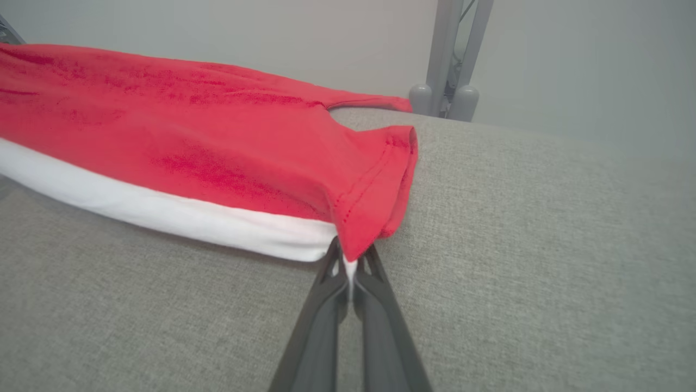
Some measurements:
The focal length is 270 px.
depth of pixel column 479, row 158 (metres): 0.187
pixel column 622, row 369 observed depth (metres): 0.116
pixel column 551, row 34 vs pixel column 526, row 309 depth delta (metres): 0.218
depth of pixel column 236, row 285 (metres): 0.144
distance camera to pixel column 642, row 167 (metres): 0.187
